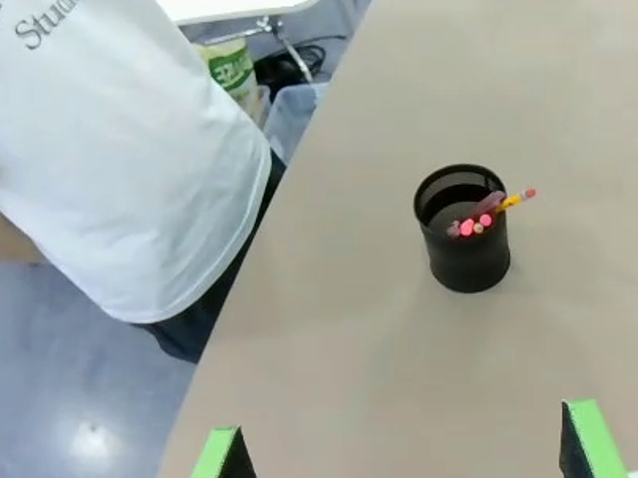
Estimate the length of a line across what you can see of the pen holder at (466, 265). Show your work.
Physical span ≈ 12.3 cm
Edge pixels: (456, 164), (466, 292)
Span in pixels = √((466 - 456)² + (292 - 164)²) = 128 px
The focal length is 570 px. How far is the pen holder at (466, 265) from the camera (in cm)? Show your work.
Depth = focal length × physical span / span in pixels = 570 × 12.3 / 128 = 54.8 cm
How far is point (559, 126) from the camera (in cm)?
65.0
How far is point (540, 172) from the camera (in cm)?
62.3
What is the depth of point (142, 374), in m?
1.73
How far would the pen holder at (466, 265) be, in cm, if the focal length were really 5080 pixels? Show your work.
Depth = focal length × physical span / span in pixels = 5080 × 12.3 / 128 = 488.2 cm
